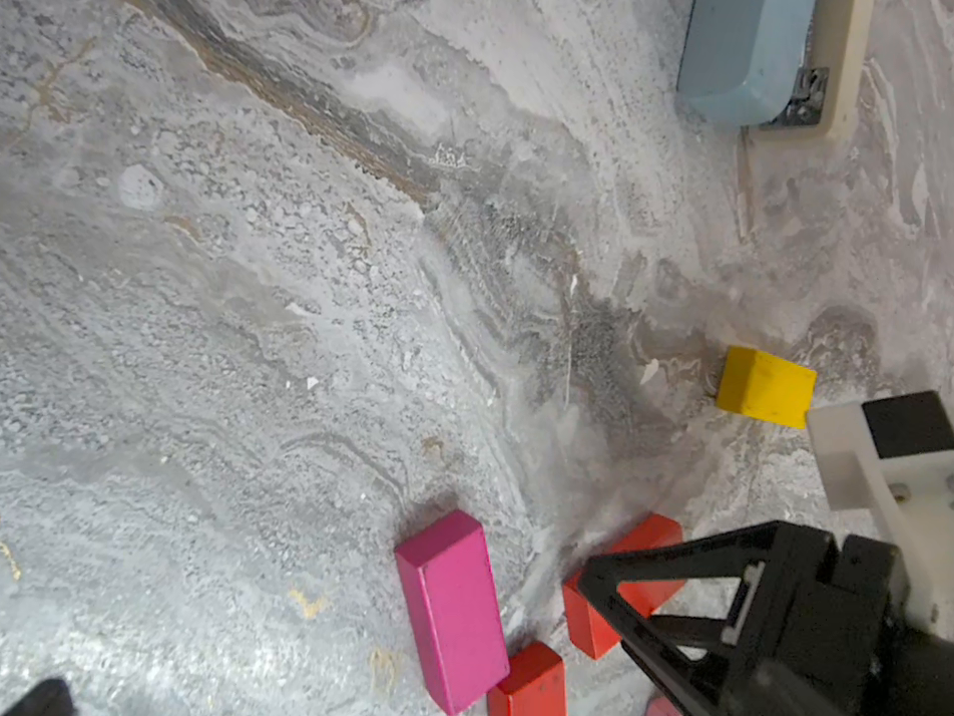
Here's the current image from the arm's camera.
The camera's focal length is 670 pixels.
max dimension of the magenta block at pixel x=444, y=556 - 6.2 cm.
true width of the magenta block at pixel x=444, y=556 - 3.0 cm.
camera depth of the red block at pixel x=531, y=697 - 25.1 cm.
